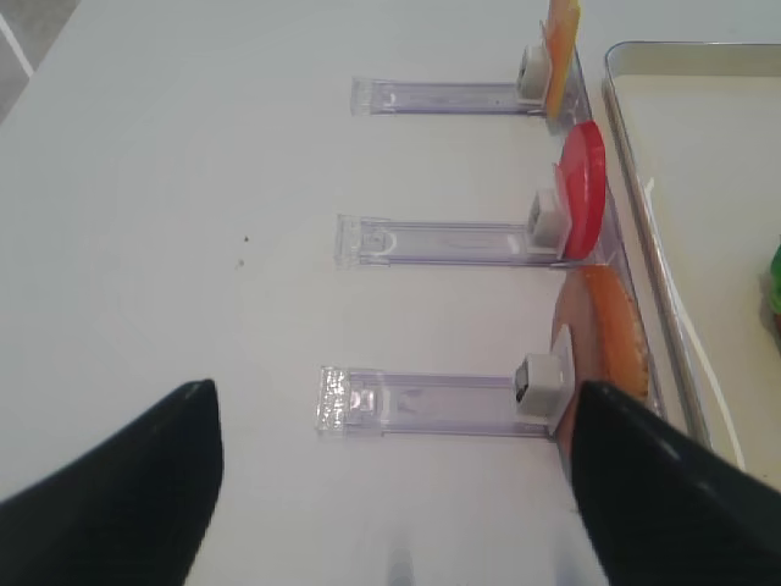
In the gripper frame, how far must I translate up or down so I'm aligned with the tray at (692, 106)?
up 1.6 centimetres

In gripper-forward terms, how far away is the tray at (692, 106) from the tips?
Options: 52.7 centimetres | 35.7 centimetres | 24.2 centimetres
35.7 centimetres

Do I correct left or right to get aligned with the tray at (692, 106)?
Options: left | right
right

